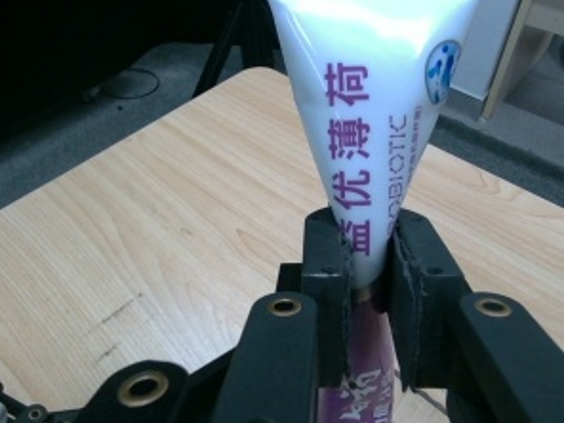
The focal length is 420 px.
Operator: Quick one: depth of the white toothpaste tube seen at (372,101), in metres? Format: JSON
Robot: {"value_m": 0.072}
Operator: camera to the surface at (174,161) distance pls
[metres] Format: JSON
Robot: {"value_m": 0.378}
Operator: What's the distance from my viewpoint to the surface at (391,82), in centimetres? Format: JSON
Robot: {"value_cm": 6.9}
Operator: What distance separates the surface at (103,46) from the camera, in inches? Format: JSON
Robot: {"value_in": 52.9}
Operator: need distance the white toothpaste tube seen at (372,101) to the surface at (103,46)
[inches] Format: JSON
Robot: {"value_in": 58.0}
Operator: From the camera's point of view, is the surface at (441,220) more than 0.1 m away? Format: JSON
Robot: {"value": true}
